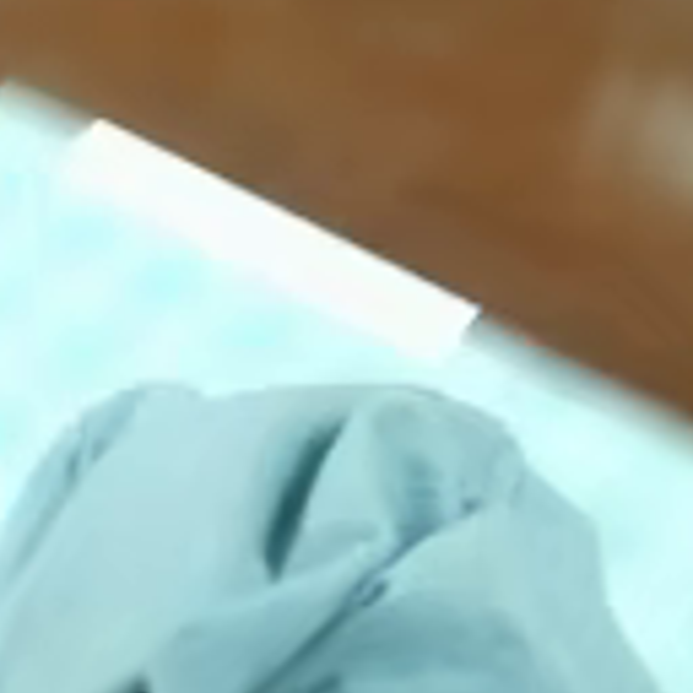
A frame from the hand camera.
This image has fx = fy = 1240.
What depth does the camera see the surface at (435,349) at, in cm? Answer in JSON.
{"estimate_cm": 71.5}
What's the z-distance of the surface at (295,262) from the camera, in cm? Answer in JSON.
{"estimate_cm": 76.5}
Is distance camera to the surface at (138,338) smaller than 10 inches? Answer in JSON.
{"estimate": false}
